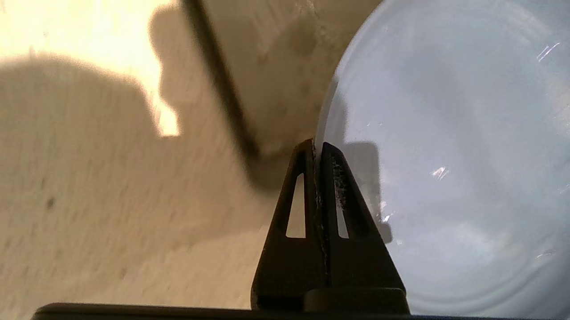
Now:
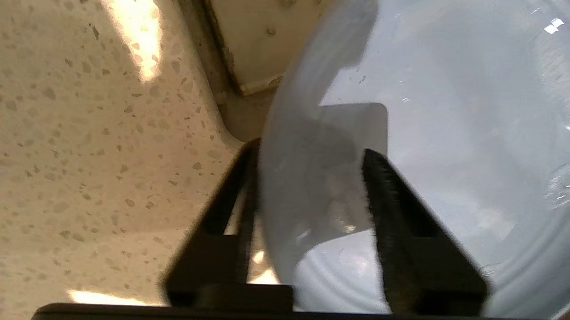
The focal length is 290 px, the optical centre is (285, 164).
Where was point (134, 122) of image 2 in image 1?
[181, 180]
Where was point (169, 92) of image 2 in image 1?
[208, 156]
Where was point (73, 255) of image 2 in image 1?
[126, 293]
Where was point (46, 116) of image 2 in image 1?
[118, 178]
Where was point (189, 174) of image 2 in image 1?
[222, 220]
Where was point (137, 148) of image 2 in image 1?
[182, 200]
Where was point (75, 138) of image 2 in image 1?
[137, 194]
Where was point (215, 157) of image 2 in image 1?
[242, 205]
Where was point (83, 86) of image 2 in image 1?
[146, 155]
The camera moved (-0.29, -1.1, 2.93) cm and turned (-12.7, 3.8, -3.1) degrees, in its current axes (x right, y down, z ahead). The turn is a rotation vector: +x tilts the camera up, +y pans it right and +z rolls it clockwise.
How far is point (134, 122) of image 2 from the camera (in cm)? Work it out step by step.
Match in image 1: (181, 180)
Lens distortion: small
Without the rotation = (181, 180) rotated by (12.7, -3.8, 3.1) degrees = (158, 108)
Shift in x = 158 - 134 = 24 px
Pixels from centre = 158 - 285 = -127 px
Depth = (focal length · move right - pixels from centre · move ahead) / shift = (290 · (-0.29) - (-127) · 2.93) / 24 = (-84.1 - (-372.11)) / 24 = 288.01 / 24 = 12.0 cm
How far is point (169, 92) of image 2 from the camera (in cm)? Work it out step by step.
Match in image 1: (208, 156)
Lens distortion: small
Without the rotation = (208, 156) rotated by (12.7, -3.8, 3.1) degrees = (186, 84)
Shift in x = 186 - 169 = 17 px
Pixels from centre = 186 - 285 = -99 px
Depth = (focal length · move right - pixels from centre · move ahead) / shift = (290 · (-0.29) - (-99) · 2.93) / 17 = (-84.1 - (-290.07)) / 17 = 205.97 / 17 = 12.1 cm
